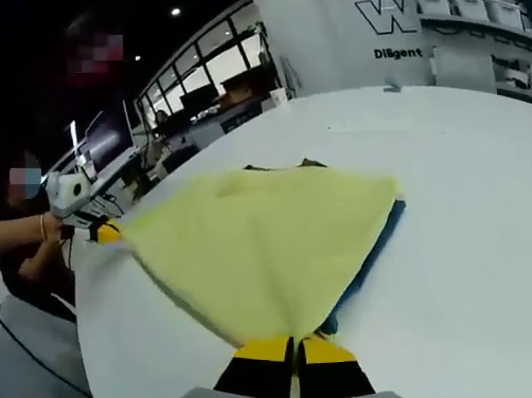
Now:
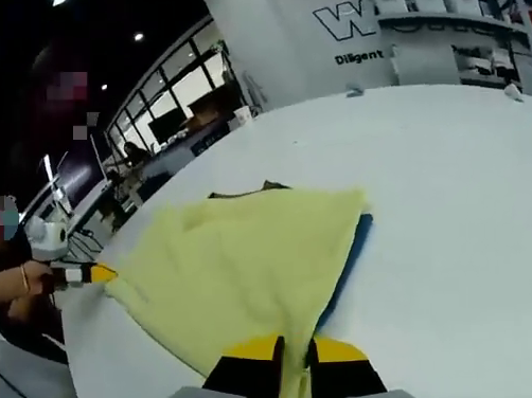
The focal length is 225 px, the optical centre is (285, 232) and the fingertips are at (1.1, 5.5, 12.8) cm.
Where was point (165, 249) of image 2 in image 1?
[193, 216]
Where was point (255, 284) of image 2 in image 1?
[282, 255]
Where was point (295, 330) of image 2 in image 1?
[318, 303]
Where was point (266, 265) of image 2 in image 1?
[298, 238]
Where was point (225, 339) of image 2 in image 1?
[244, 308]
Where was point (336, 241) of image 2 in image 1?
[369, 222]
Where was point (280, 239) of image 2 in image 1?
[313, 216]
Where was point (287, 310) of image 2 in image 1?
[311, 283]
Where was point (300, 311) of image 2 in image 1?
[324, 285]
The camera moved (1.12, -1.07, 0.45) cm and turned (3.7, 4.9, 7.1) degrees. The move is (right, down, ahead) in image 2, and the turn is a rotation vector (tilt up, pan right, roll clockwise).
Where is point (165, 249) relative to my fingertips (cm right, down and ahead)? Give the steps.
Same point in image 1: (193, 216)
Lens distortion: too large to triangulate
Depth ≈ 29.6 cm
Right of the camera ≈ -17.5 cm
Down from the camera ≈ 2.4 cm
Offset = (right, down, depth) - fingertips = (-17.5, 2.4, 29.6) - (1.1, 5.5, 12.8) = (-18.6, -3.1, 16.8) cm
If I closed now, would that point be between the fingertips? no
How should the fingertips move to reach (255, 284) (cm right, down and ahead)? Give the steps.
Same point in image 1: (282, 255)
Lens distortion: too large to triangulate
Depth ≈ 18.3 cm
Right of the camera = (x - centre x) × depth / focal length = (255 - 285) × 18.3 / 225 = -2.4 cm
Down from the camera = (y - centre y) × depth / focal length = (284 - 232) × 18.3 / 225 = 4.2 cm
Offset = (right, down, depth) - fingertips = (-2.4, 4.2, 18.3) - (1.1, 5.5, 12.8) = (-3.5, -1.3, 5.5) cm
If I closed now, would that point be between the fingertips? no
